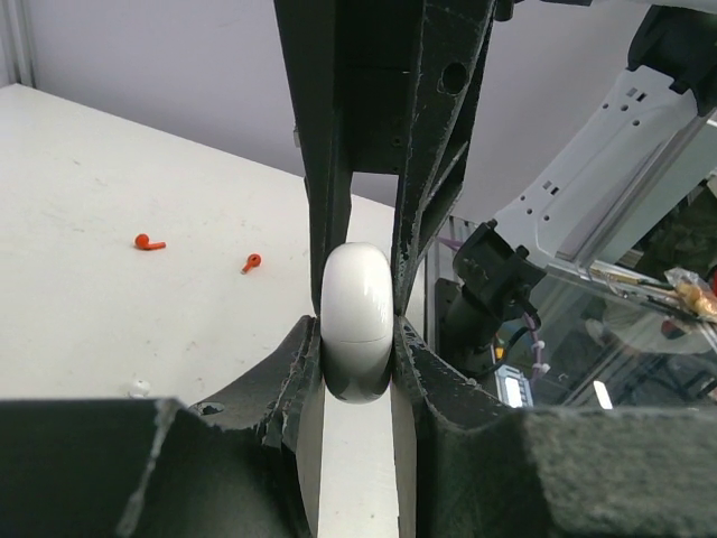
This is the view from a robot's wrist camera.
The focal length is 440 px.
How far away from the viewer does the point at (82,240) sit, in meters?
0.480 m
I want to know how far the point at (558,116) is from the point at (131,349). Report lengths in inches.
26.1 in
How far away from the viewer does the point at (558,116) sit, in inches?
26.6 in
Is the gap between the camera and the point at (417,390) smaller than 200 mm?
yes
